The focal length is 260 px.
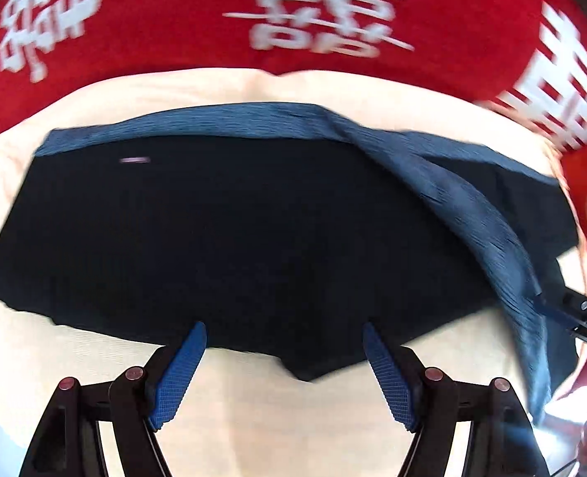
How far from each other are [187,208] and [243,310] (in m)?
0.085

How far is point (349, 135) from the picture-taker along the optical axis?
0.194 m

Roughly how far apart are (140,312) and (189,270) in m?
0.049

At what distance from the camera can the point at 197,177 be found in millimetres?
179

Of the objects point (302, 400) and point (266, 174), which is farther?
point (266, 174)

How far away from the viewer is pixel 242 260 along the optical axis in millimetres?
176

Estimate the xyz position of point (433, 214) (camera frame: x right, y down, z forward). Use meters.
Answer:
(0.114, -0.021, 0.186)

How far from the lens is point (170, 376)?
0.224 ft

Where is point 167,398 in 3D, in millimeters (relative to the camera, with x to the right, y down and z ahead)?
(-40, 52, 64)

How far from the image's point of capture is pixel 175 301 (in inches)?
6.32

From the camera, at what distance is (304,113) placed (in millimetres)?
200

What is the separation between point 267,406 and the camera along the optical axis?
6.10 inches

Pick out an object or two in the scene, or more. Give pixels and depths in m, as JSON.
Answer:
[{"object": "dark navy fabric pants", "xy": [216, 237], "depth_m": 0.178}, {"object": "cream cloth sheet", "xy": [282, 419], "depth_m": 0.151}]

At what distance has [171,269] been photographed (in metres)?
0.166

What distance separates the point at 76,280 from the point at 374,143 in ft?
0.847

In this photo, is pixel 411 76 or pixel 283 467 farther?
pixel 411 76

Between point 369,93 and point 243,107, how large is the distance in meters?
0.141
